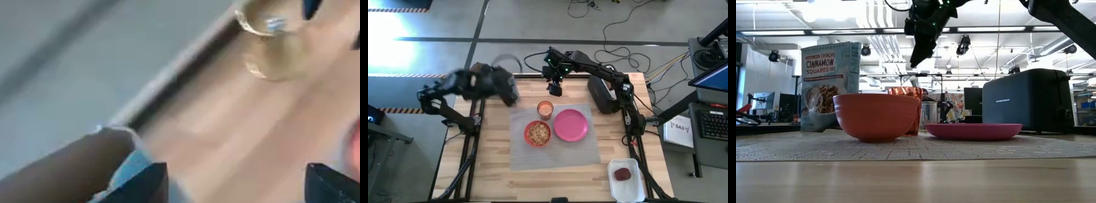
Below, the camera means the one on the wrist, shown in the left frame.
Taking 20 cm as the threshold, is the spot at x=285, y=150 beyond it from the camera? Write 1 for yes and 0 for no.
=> 1
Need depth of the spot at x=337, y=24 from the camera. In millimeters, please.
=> 541 mm
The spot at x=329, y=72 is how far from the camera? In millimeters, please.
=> 514 mm
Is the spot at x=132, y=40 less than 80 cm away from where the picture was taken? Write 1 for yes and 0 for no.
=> 0
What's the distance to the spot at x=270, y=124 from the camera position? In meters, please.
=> 0.506 m
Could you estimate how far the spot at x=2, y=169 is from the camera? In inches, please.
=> 62.8 in
